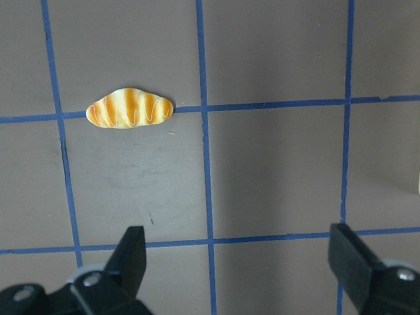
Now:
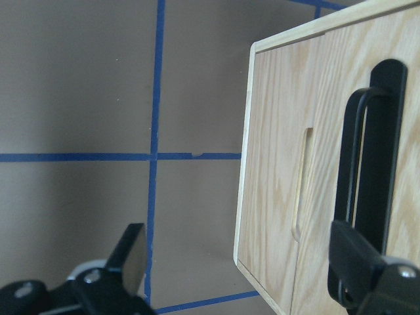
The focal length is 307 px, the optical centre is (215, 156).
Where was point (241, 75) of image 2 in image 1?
out of view
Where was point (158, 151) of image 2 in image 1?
[351, 96]
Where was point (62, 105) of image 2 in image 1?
[281, 66]
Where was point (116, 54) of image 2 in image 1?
[318, 21]
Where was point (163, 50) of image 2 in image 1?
[355, 12]
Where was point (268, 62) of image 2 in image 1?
out of view
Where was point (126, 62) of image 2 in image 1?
[326, 26]
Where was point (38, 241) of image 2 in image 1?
[264, 169]
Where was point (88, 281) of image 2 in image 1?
on the gripper
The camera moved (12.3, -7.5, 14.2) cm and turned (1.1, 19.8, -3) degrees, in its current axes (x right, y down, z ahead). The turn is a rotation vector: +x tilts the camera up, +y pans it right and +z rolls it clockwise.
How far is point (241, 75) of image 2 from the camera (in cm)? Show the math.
Match in image 1: out of view, so can't triangulate
Depth ~ 44.6 cm
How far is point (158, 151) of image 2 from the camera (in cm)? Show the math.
Match in image 1: (351, 96)
Lens distortion: small
Without the rotation = (351, 96) rotated by (-1.1, -19.8, 3) degrees = (239, 111)
Shift in x = 239 - 158 = 81 px
Pixels from centre = 239 - 215 = 24 px
Depth = (focal length * move right - pixels from centre * move ahead) / shift = (307 * 12.3 - 24 * 14.2) / 81 = (3776.1 - 340.8) / 81 = 3435.3 / 81 = 42.4 cm
